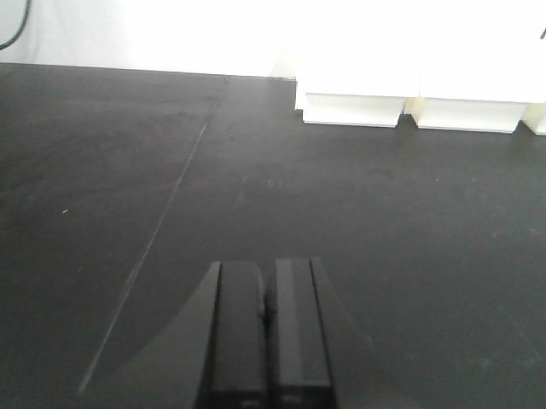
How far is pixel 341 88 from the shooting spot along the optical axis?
543 mm

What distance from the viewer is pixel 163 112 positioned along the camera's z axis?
60.9 cm

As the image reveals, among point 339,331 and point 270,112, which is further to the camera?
point 270,112

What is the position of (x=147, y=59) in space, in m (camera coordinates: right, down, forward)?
(-0.214, -0.229, 0.772)

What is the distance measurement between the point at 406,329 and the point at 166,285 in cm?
17.6

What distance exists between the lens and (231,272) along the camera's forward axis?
10.8cm

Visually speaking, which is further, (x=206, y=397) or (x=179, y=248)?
(x=179, y=248)

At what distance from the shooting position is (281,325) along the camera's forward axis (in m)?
0.086

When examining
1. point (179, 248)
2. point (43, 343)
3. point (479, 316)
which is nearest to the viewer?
point (43, 343)

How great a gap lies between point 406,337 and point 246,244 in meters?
0.145

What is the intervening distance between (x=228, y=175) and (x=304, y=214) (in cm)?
10.5

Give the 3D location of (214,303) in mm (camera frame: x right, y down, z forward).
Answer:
(-11, 26, 93)

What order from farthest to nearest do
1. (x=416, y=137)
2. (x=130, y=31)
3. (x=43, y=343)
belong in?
(x=130, y=31) > (x=416, y=137) > (x=43, y=343)

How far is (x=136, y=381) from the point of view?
6.7 cm

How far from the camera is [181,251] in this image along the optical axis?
35.5 cm

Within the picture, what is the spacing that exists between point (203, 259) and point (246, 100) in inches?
14.40

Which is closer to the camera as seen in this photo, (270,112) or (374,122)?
(374,122)

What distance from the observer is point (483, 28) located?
27.30 inches

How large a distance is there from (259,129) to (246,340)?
0.496 metres

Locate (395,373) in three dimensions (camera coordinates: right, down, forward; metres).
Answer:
(0.081, 0.118, 0.266)

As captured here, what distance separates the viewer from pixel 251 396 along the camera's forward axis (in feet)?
0.237

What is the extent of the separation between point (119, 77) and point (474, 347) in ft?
2.159

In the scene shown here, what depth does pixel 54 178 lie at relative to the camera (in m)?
0.445
